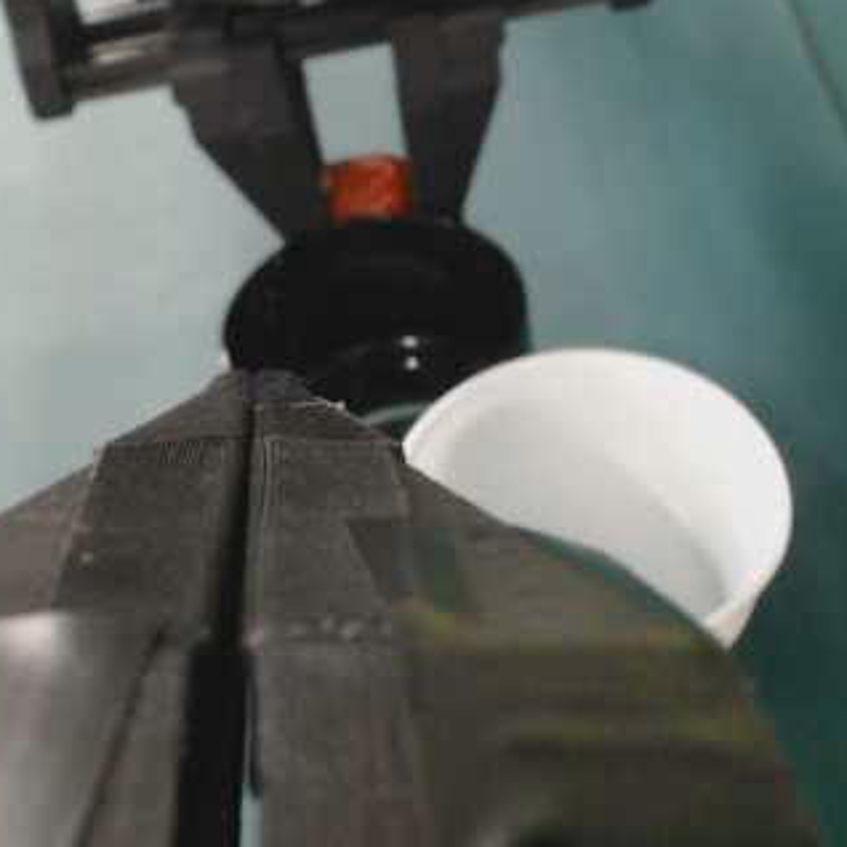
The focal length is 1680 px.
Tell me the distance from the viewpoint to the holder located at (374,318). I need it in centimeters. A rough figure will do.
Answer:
It's 44 cm away.
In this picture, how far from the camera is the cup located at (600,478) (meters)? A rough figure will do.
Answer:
0.38 m or so.
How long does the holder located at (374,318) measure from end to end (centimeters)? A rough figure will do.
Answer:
Around 7 cm, longest side.
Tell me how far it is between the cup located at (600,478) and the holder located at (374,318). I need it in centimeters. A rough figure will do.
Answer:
approx 9 cm
